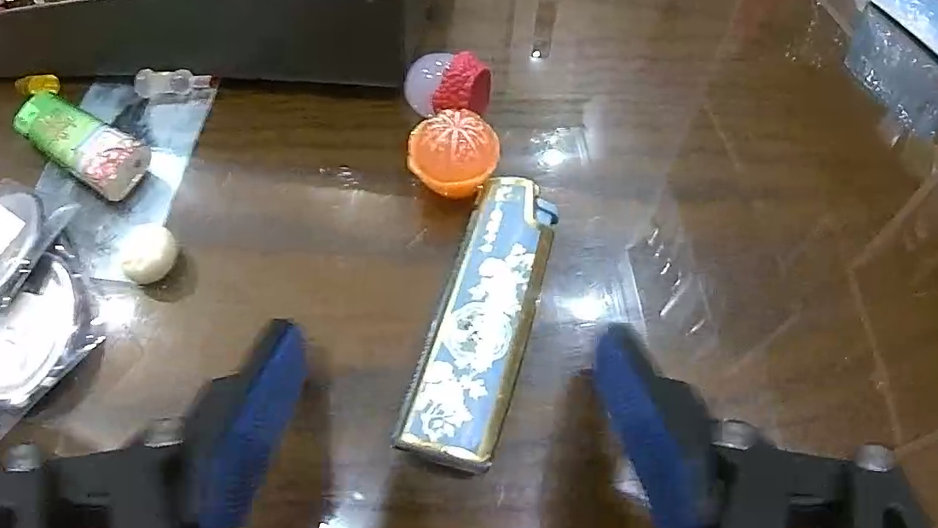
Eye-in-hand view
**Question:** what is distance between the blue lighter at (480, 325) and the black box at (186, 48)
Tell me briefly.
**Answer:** Roughly 5.7 inches in a straight line.

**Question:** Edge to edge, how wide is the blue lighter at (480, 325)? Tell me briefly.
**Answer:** It measures about 0.9 inches.

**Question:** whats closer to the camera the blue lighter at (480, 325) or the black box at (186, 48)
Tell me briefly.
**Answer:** The nearer one is the blue lighter.

